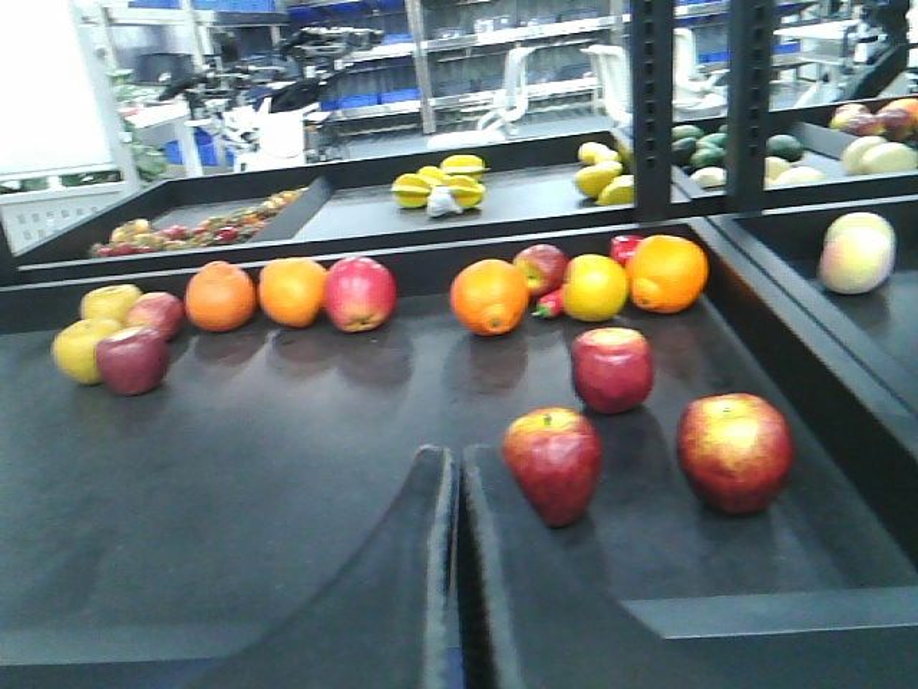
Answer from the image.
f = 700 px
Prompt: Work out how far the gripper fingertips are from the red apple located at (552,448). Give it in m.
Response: Around 0.380 m, I'd say.

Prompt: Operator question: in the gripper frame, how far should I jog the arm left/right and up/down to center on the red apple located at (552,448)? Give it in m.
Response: You'd move 0.065 m right and 0.187 m down.

